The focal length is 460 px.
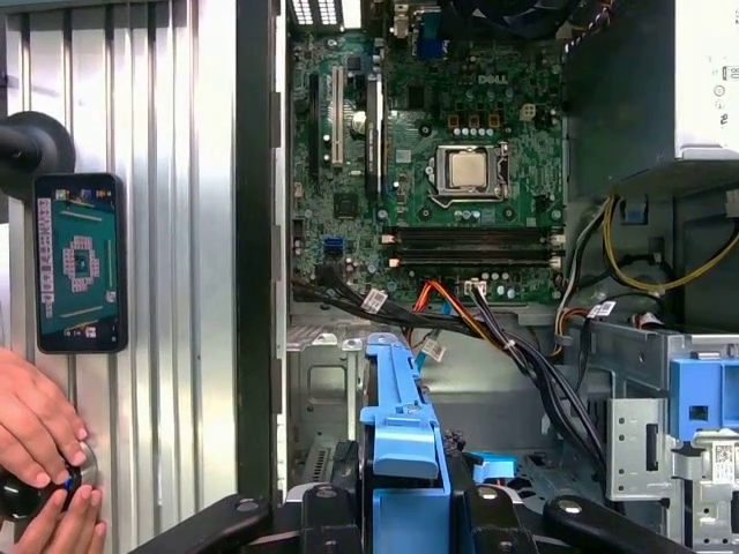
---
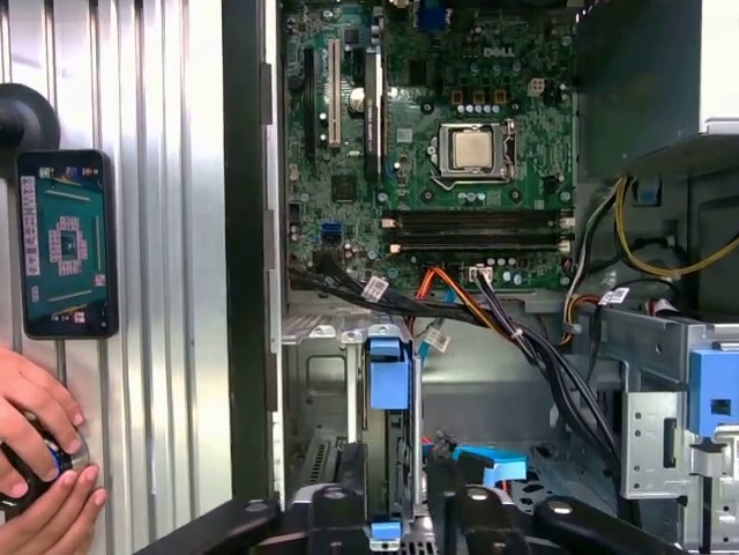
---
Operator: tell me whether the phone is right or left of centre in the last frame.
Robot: left
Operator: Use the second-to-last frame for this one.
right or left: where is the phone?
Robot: left
